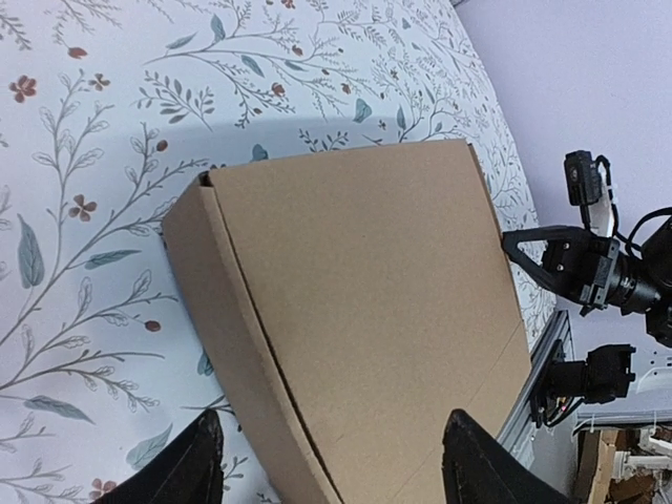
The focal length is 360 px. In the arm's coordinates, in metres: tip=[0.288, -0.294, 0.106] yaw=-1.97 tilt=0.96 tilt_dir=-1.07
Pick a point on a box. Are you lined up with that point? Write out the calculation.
Box: at (343, 275)
Spot straight below the gripper: (200, 387)
Gap right in the image ≈ 0.041 m
Gap up in the image ≈ 0.056 m
Image right, in the arm's axes = (cos(yaw), sin(yaw)) = (cos(-1.97), sin(-1.97)) = (-0.389, -0.921)
Image up, in the arm's axes = (-sin(yaw), cos(yaw)) = (0.921, -0.389)
Move = gap right × image right + gap up × image up = 0.041 × (-0.389, -0.921) + 0.056 × (0.921, -0.389) = (0.036, -0.060) m
Target = tip + move = (0.288, -0.294) + (0.036, -0.060) = (0.324, -0.354) m
Distance to move = √(0.036² + (-0.060)²) = 0.070 m
Lined up (within 0.02 m)? 0.070 ≥ 0.02, so no
